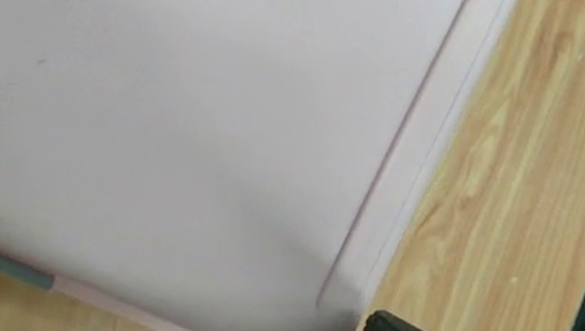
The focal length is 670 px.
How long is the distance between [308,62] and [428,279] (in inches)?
5.78

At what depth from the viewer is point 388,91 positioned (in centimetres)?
15.4

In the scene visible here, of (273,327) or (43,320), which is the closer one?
(273,327)

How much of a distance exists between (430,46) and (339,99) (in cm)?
2.5

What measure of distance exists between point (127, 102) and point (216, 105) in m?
0.018

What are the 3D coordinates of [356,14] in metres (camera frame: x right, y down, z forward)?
(0.013, -0.031, 0.149)

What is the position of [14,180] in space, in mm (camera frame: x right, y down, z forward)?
(-52, 3, 119)

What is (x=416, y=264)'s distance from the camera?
26.4 centimetres

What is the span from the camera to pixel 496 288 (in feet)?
0.925

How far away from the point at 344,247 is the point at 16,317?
112 millimetres

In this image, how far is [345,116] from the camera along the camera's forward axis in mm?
150

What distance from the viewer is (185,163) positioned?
5.26 inches

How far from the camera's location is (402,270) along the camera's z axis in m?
0.261

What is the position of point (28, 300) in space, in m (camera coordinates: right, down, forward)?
(-0.084, 0.043, 0.198)

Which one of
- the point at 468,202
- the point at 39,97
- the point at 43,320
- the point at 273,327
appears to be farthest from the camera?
the point at 468,202

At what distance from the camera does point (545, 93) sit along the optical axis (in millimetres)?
286

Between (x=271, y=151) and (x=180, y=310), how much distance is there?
0.038 metres

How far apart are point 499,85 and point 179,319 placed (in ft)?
0.599

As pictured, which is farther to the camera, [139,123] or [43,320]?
[43,320]

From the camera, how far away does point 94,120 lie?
0.125 m

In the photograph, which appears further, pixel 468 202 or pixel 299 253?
pixel 468 202

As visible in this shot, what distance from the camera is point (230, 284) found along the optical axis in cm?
13.9

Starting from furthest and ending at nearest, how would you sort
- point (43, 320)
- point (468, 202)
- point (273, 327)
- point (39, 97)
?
point (468, 202) > point (43, 320) > point (273, 327) > point (39, 97)
